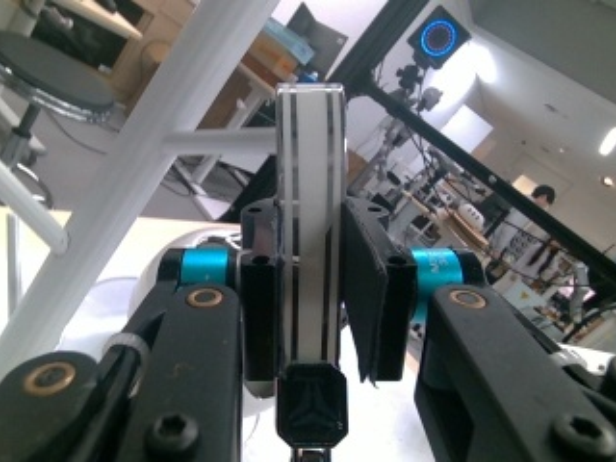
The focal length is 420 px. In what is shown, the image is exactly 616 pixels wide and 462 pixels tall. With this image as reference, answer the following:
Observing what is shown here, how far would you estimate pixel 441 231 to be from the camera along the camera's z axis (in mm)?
2618

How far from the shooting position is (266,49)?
2.215 metres

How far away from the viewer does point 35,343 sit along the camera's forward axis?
15.5 cm

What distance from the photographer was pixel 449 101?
14.355 ft

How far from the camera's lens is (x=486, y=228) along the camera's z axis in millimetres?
2759

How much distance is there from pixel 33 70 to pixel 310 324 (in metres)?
1.082

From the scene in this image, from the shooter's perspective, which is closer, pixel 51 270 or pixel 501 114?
pixel 51 270

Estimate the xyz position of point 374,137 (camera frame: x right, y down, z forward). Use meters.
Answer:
(0.644, -0.919, 4.187)

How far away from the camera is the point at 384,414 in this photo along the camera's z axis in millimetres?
493

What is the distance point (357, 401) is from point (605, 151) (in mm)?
4677

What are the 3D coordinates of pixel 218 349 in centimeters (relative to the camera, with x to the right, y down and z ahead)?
(-1.3, 1.7, 6.0)

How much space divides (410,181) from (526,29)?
1757 mm

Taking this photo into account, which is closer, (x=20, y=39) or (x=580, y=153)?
(x=20, y=39)

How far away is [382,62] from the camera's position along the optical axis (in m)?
1.388

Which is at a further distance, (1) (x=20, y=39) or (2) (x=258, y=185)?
(2) (x=258, y=185)

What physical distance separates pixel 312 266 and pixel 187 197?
2.236m

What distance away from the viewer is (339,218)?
0.100 meters

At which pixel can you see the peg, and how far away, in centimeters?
(10, 193), 11.6 centimeters
